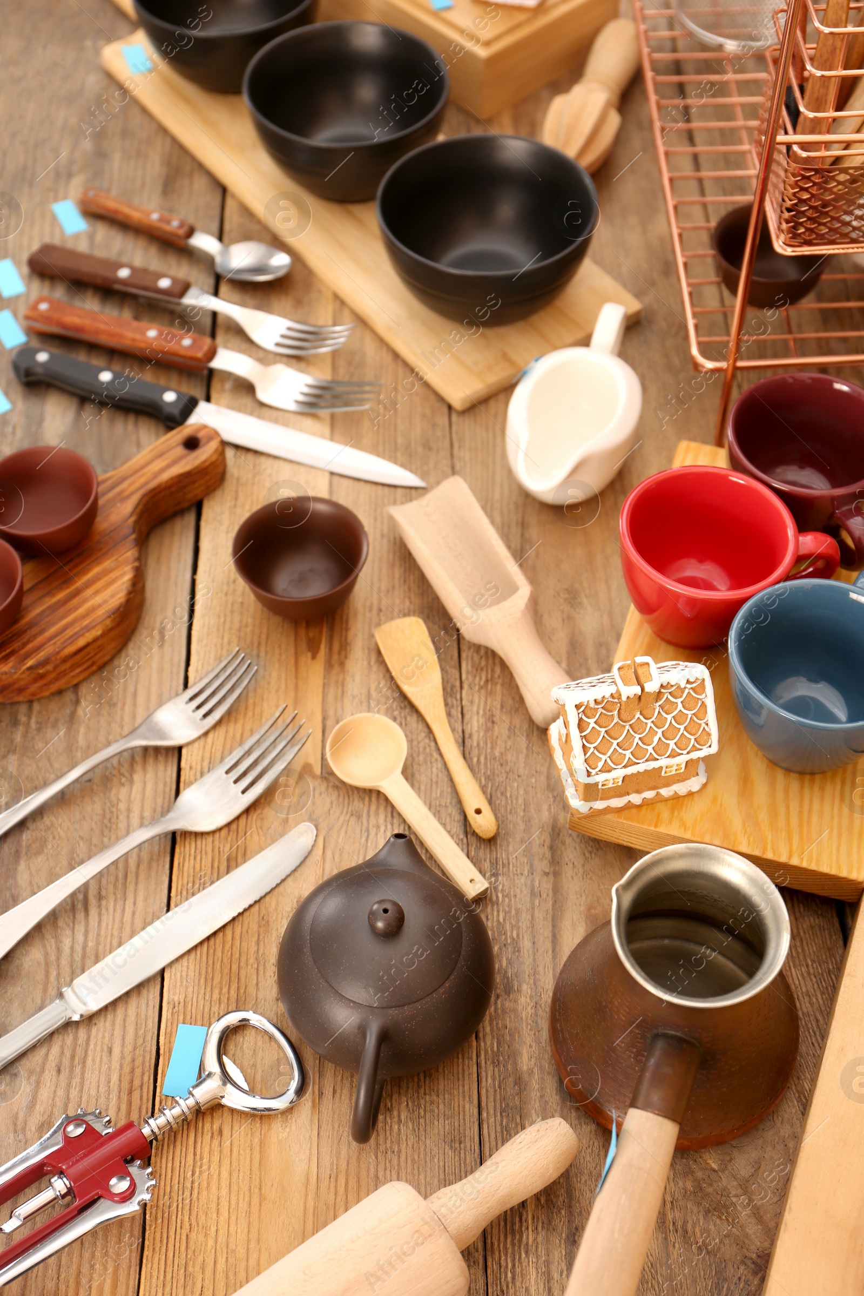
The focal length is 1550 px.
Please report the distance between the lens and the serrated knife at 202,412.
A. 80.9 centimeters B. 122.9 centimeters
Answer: A
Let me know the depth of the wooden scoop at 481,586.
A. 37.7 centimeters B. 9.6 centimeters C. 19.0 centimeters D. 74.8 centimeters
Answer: D
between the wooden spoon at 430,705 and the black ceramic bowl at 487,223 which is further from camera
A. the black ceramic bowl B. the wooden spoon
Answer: A
